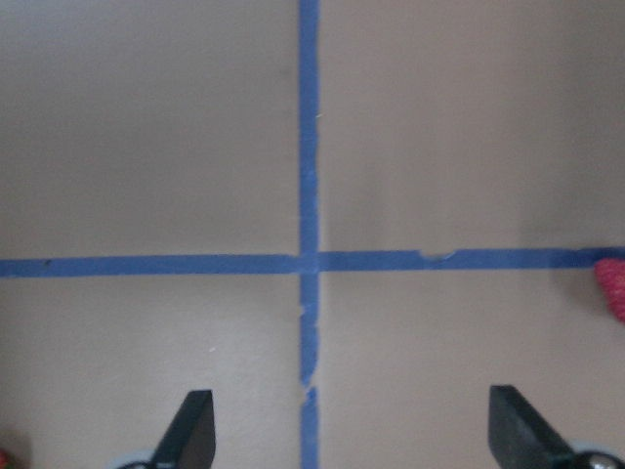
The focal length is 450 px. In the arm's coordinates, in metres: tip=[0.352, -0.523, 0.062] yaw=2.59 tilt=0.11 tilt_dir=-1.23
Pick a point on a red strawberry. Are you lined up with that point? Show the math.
Red strawberry: pixel (608, 269)
Spot straight below the gripper: (351, 346)
Error right in the image ≈ 0.115 m
Error up in the image ≈ 0.038 m
Image right, in the arm's axes = (cos(yaw), sin(yaw)) = (cos(2.59), sin(2.59)) = (-0.852, 0.524)
Image up, in the arm's axes = (-sin(yaw), cos(yaw)) = (-0.524, -0.852)
Move = error right * image right + error up * image up = 0.115 * (-0.852, 0.524) + 0.038 * (-0.524, -0.852) = (-0.118, 0.028) m
Target = tip + move = (0.352, -0.523) + (-0.118, 0.028) = (0.234, -0.495) m
Length of the move = sqrt((-0.118)^2 + 0.028^2) = 0.121 m
Lined up (within 0.02 m)? 0.121 >= 0.02, so no
